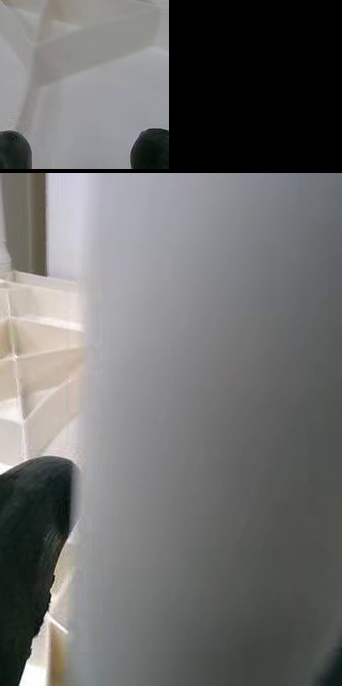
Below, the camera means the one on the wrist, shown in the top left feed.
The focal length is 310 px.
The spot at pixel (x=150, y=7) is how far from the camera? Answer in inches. Around 9.3 inches.
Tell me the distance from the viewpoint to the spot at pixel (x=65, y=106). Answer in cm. About 18.5 centimeters.
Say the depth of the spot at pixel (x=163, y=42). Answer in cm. 24.1 centimeters, roughly.
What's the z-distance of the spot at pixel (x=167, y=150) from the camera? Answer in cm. 8.3 centimeters, roughly.
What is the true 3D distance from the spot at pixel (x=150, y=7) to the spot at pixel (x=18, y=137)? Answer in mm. Just about 173 millimeters.
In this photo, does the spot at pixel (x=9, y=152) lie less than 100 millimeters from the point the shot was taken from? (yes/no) Yes
